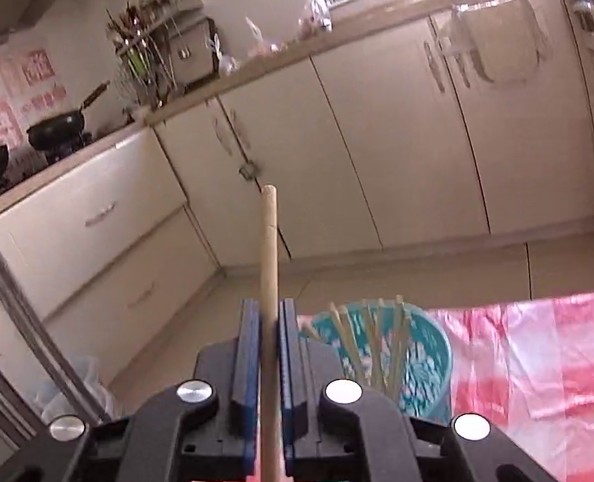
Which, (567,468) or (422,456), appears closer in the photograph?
(422,456)

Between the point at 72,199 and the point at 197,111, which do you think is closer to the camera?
the point at 72,199

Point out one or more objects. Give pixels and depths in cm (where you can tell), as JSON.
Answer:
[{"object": "teal basket", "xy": [422, 353], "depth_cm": 26.3}, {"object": "single wooden chopstick", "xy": [269, 246]}]

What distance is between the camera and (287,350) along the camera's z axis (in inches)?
3.85

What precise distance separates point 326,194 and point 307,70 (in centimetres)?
40.9

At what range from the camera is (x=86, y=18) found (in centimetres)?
174.4

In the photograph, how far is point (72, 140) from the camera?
1416mm

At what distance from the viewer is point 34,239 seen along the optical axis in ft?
3.363

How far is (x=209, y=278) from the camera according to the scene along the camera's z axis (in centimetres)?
170.5

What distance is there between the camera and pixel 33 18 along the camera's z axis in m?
1.427

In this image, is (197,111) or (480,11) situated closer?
(480,11)

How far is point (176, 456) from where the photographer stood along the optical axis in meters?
0.064

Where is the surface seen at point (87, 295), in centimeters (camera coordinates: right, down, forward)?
(-67.1, 18.6, 119.1)

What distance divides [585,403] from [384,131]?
97.2cm

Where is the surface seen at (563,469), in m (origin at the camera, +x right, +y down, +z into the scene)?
(0.216, 0.186, 0.238)

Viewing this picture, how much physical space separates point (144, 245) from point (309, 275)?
62.0 cm

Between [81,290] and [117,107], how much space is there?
1.197 metres

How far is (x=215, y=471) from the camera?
69mm
